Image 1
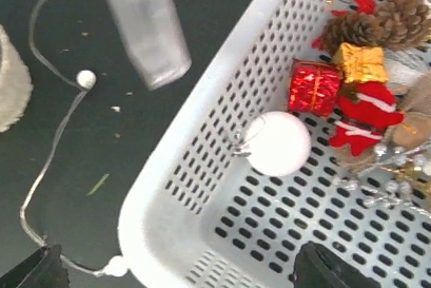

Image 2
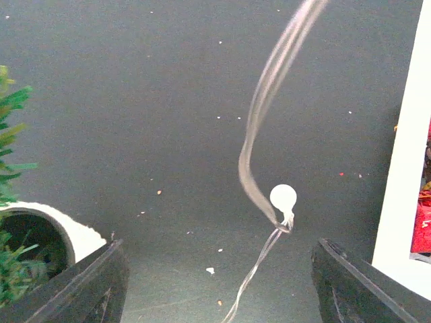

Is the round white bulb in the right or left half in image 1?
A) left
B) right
A) left
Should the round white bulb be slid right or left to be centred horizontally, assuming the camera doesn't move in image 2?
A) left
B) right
A) left
